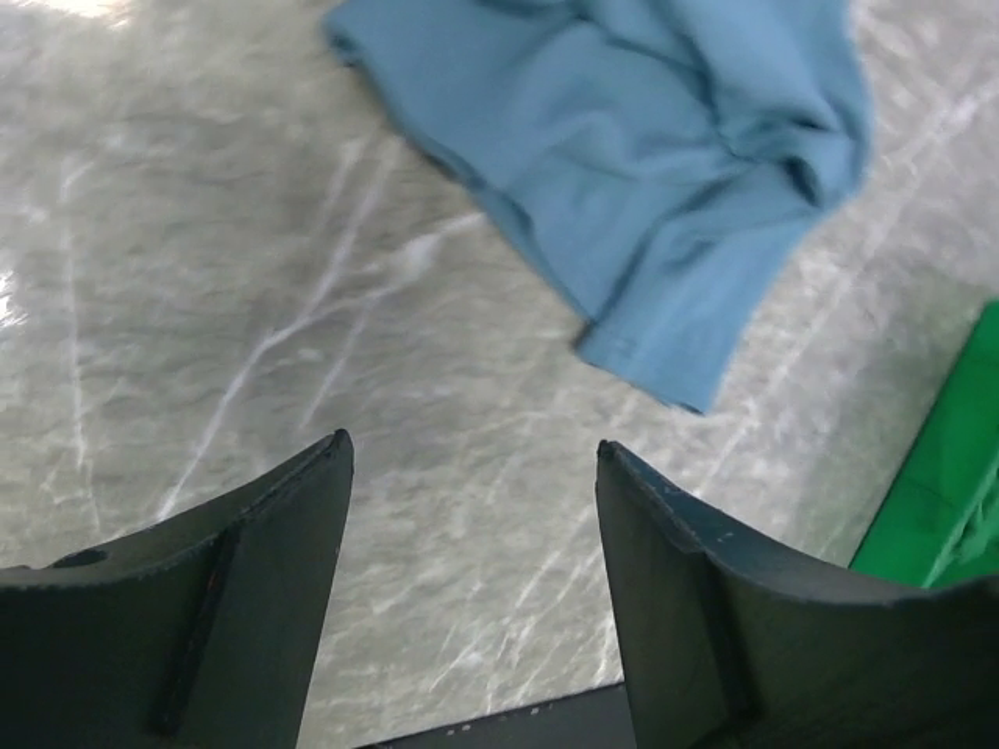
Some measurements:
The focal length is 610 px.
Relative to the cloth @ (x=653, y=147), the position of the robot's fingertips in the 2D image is lower.
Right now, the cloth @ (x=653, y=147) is 176 millimetres from the gripper tips.
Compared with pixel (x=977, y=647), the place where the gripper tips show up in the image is higher.
